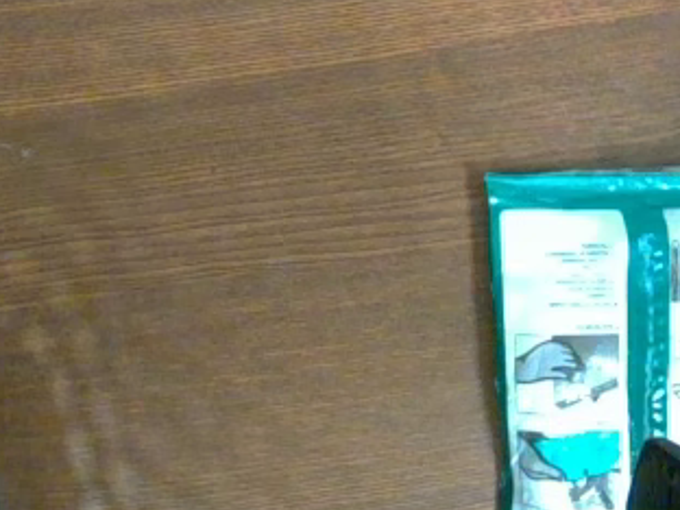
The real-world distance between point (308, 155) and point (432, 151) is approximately seven centimetres.
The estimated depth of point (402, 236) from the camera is thirty-eight centimetres.
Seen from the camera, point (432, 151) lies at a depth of thirty-eight centimetres.
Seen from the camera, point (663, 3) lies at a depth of thirty-eight centimetres.
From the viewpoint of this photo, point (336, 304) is thirty-eight centimetres away.
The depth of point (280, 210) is thirty-eight centimetres.
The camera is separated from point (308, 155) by thirty-eight centimetres.
